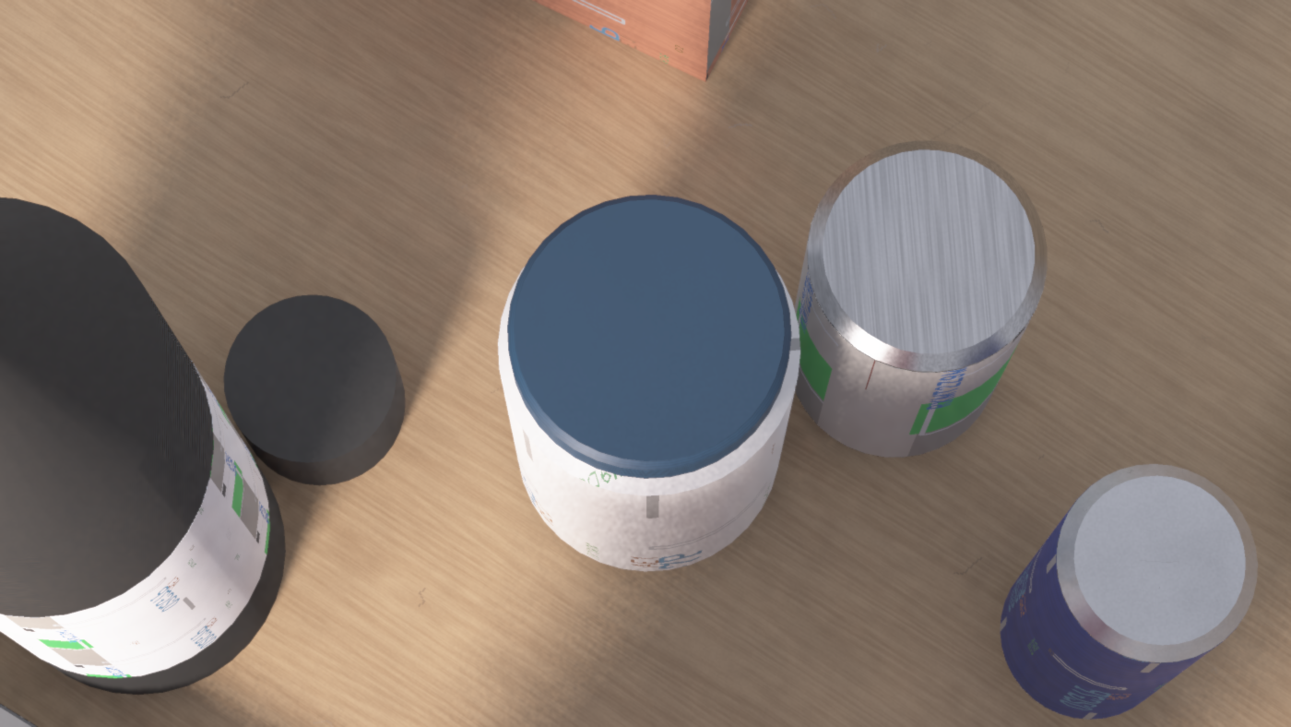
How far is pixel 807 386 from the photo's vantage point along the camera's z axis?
0.881 metres

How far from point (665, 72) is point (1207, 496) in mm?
255

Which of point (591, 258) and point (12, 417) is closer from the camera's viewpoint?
point (12, 417)

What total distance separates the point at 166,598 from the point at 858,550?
23.2cm

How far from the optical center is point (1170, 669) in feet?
2.555

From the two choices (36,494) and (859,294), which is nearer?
(36,494)

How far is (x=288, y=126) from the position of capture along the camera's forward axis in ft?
3.062

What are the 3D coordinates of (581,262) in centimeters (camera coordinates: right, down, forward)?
(-1.7, -2.7, 77.1)

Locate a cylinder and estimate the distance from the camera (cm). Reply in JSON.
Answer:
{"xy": [314, 389], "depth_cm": 87.7}

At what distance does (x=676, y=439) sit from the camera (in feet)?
2.493

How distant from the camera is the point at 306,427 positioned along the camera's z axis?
2.868ft

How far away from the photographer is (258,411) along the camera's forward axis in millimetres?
875

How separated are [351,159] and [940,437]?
208 mm

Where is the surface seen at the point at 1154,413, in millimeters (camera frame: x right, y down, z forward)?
(159, 16, 911)

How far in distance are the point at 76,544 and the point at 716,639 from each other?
27.0 centimetres

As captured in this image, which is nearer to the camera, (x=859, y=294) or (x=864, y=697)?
(x=859, y=294)

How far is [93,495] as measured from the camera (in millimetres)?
663

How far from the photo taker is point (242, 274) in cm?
92.2
